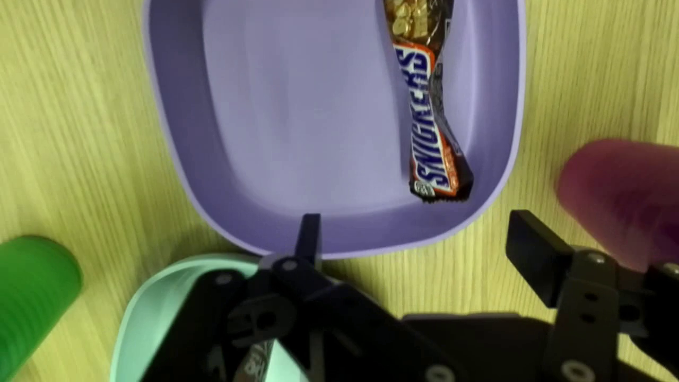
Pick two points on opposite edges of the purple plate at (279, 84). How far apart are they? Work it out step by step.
Actual size ≈ 18.5 cm
Opposite edges: (164, 129), (520, 129)
Apparent size = 520 - 164 = 356 px
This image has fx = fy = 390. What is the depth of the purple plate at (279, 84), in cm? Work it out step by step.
Depth = focal length · actual size / apparent size = 390 · 18.5 / 356 = 20.3 cm
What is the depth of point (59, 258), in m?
0.245
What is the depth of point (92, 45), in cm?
21.2
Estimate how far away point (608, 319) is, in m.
0.083
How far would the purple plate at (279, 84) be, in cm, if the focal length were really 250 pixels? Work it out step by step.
Depth = focal length · actual size / apparent size = 250 · 18.5 / 356 = 13.0 cm
